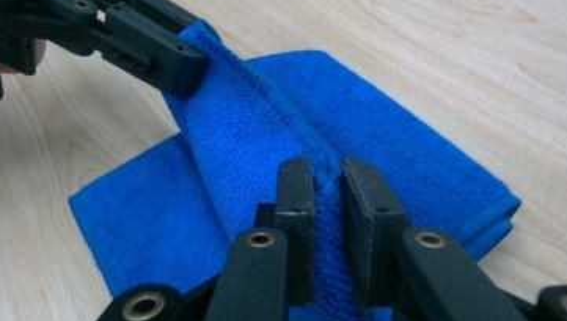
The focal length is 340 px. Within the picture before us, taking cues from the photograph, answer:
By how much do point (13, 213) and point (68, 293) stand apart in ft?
0.223

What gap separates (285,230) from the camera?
7.4 centimetres

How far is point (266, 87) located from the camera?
0.456ft

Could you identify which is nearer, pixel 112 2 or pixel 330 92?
pixel 112 2

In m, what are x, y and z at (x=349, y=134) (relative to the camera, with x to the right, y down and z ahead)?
(0.033, -0.013, 0.168)

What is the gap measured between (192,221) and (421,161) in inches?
4.19

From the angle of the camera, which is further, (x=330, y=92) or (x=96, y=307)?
(x=330, y=92)

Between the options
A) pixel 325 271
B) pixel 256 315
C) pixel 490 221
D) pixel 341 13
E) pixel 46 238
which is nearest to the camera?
pixel 256 315

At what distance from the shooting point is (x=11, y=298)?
15.8 centimetres

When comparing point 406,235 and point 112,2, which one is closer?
point 406,235

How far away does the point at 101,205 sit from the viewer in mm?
163

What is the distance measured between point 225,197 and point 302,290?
4.7 centimetres

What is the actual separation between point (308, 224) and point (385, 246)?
17 millimetres

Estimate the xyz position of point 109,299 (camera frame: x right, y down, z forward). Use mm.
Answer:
(-77, 61, 151)

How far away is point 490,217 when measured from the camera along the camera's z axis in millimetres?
125

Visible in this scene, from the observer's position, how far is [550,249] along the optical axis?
5.32 inches

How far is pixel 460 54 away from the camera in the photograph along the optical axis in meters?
0.216

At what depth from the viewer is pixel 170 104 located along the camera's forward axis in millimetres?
154

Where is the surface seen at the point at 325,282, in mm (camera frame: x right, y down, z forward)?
(11, 30, 84)

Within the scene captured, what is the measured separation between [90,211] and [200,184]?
0.172ft

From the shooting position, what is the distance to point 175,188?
0.165 m

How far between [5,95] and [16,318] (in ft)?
0.606

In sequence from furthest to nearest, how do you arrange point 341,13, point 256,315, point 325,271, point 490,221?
point 341,13
point 490,221
point 325,271
point 256,315
